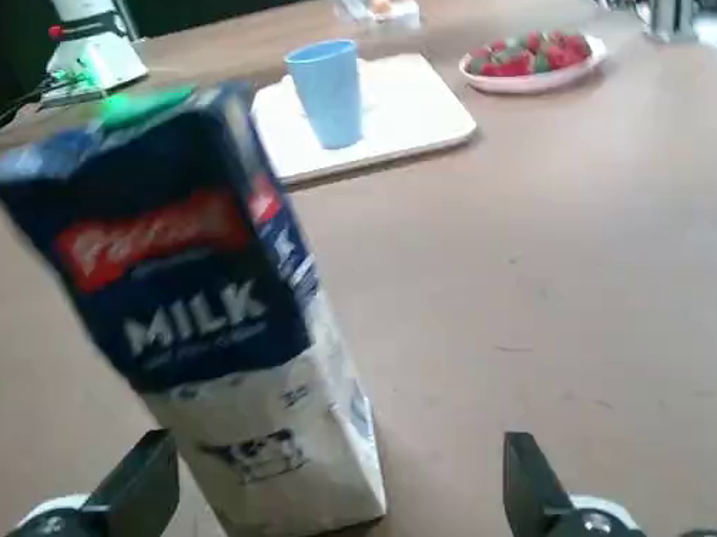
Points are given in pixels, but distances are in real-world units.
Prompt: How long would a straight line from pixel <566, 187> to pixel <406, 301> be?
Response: 18.6 cm

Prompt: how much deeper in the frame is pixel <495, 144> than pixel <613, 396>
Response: 27.2 cm

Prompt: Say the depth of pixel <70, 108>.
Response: 109.7 cm

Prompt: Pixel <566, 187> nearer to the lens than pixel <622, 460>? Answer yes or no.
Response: no

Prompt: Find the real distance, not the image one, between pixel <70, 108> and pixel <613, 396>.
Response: 114.5 cm

